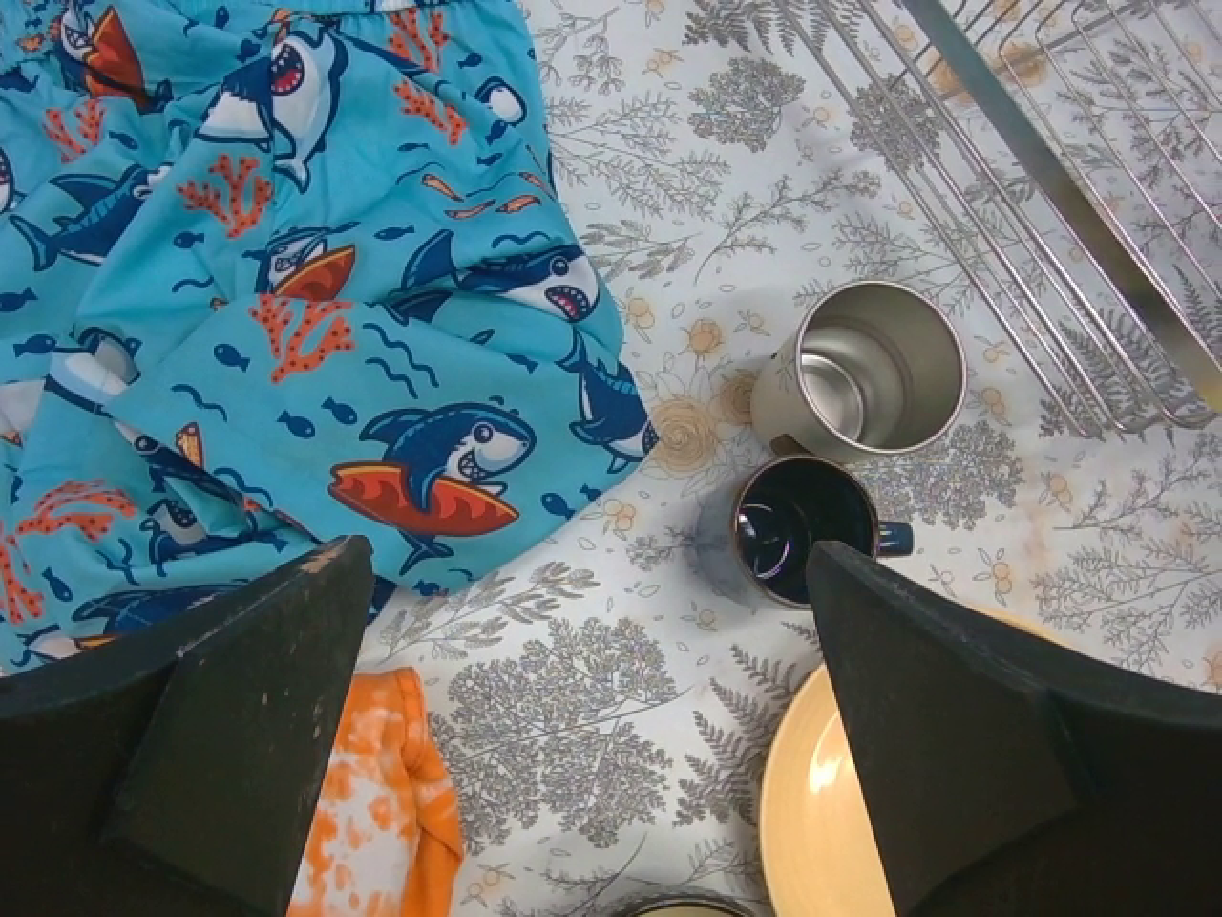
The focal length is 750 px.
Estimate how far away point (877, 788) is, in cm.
11.5
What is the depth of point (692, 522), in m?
0.381
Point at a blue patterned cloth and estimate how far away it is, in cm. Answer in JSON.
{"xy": [308, 314], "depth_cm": 30.0}
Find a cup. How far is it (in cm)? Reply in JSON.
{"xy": [867, 383], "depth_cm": 39.1}
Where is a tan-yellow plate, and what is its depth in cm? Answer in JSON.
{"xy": [816, 839], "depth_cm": 35.1}
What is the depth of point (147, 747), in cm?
7.6
